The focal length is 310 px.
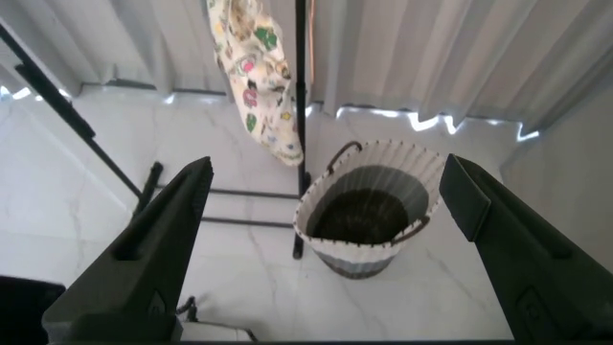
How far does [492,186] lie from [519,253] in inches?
1.60

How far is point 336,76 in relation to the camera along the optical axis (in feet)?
4.72

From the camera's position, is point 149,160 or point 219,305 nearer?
point 219,305

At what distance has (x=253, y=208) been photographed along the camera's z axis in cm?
137.8

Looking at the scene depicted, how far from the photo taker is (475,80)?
1399mm

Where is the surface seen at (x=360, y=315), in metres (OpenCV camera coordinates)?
(0.209, 0.525, 1.151)

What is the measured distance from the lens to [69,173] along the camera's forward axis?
1.47 meters

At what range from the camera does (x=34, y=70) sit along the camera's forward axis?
31.69 inches

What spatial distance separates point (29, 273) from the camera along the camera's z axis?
4.017ft

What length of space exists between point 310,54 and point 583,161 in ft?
3.72

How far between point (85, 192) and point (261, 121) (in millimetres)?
1114

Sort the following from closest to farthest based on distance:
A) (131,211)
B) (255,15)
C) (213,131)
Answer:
(255,15) < (131,211) < (213,131)

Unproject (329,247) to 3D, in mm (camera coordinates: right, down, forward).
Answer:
(70, 209, 881)

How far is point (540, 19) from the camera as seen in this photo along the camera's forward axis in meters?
1.17

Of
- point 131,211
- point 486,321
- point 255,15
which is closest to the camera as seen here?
point 255,15

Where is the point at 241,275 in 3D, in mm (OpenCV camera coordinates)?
(-245, 400, 1227)

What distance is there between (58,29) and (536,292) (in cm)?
202.2

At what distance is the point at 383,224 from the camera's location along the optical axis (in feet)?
4.26

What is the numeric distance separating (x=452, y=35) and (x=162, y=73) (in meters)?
1.40

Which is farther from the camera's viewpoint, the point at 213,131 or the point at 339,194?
the point at 213,131

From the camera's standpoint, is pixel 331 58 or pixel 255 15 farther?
pixel 331 58

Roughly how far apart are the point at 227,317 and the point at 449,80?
54.56 inches

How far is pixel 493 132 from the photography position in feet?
5.27
